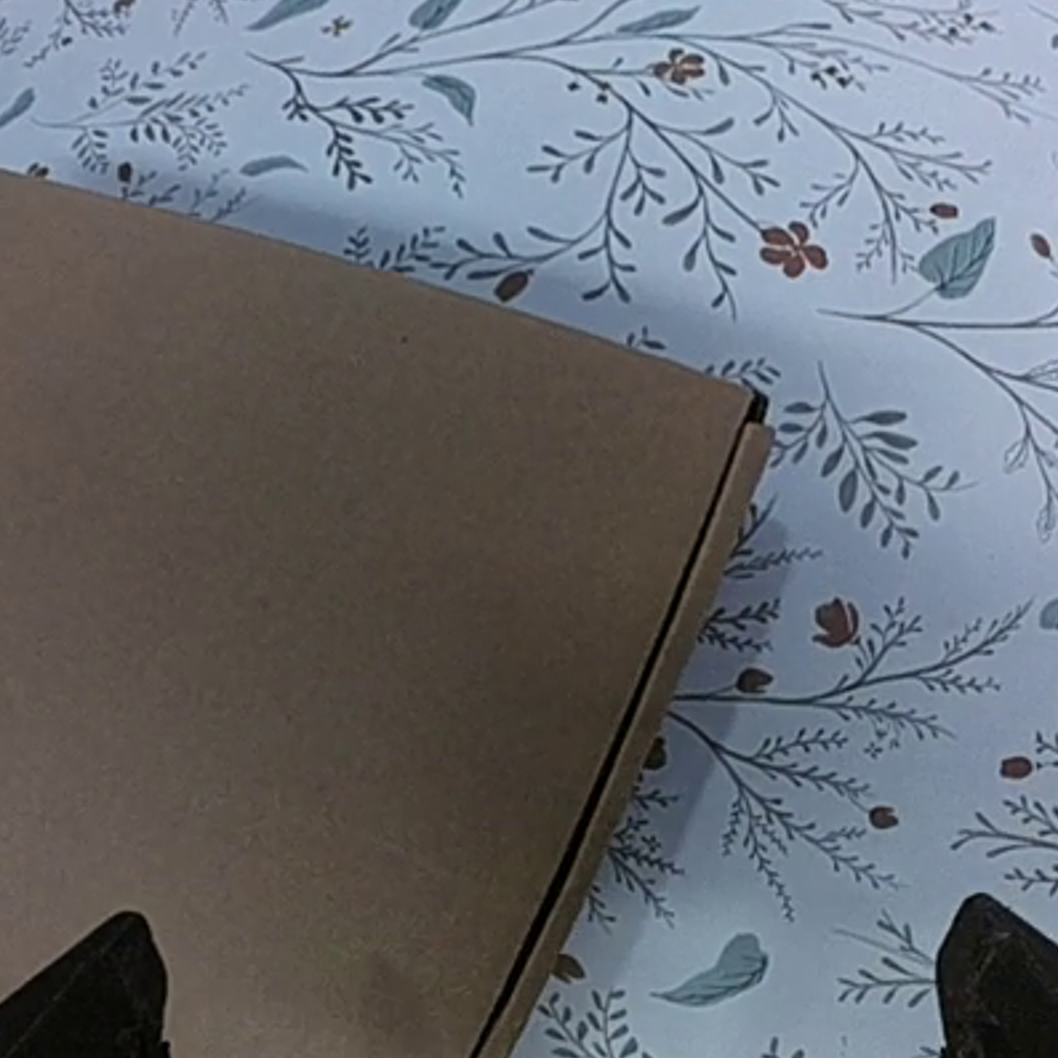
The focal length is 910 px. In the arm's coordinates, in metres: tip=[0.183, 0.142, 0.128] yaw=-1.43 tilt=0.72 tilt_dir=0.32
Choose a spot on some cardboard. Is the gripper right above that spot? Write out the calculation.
Cardboard: at (243, 587)
Spot straight below the gripper: (627, 854)
Gap right in the picture ≈ -0.069 m
Gap up in the picture ≈ 0.058 m
Picture right, in the arm's axes = (cos(yaw), sin(yaw)) = (cos(-1.43), sin(-1.43)) = (0.140, -0.990)
Picture up, in the arm's axes = (-sin(yaw), cos(yaw)) = (0.990, 0.140)
Move = gap right × picture right + gap up × picture up = -0.069 × (0.140, -0.990) + 0.058 × (0.990, 0.140) = (0.048, 0.076) m
New position = tip + move = (0.183, 0.142) + (0.048, 0.076) = (0.231, 0.218) m
Length of the move = √(0.048² + 0.076²) = 0.090 m
Lined up (within 0.02 m)? 0.090 ≥ 0.02, so no
